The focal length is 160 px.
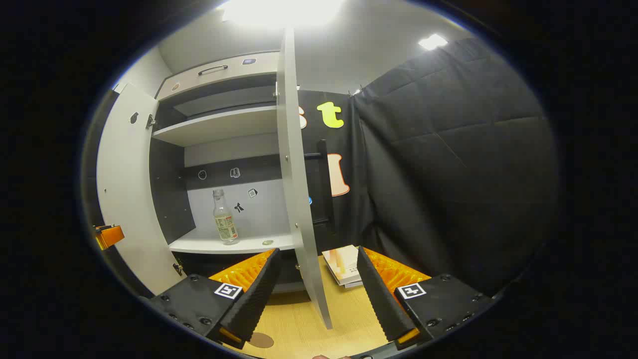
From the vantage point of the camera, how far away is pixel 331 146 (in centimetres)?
108.3

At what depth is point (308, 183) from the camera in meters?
0.951

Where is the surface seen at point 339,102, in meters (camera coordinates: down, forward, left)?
(-0.771, 1.175, -0.164)

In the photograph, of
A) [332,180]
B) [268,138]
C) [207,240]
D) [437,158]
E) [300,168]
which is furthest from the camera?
[332,180]

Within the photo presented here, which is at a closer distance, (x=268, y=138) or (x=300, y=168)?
(x=300, y=168)

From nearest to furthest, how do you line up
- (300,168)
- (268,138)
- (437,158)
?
(300,168) → (437,158) → (268,138)

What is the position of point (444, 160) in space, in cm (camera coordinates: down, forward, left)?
(-12.1, 56.3, -57.6)

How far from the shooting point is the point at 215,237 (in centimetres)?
52.9

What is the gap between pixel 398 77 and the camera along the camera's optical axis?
2.237 ft

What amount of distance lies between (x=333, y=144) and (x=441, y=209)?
0.837 meters

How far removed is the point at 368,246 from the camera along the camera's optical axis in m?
1.085

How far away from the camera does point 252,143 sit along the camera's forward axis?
711 mm

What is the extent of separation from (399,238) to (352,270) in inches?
19.67

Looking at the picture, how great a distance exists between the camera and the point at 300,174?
161 mm

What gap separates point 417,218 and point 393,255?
37.4cm

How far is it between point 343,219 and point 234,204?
2.324ft

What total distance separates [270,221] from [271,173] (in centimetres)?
27.5

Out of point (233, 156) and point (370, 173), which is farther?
point (370, 173)

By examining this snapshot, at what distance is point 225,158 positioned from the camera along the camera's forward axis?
67.2 cm

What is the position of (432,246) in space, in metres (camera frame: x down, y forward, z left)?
(0.395, 0.646, -0.618)

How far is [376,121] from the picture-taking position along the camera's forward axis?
97.5cm

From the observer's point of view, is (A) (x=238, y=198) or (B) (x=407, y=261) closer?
(A) (x=238, y=198)

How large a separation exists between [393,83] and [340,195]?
0.937 m
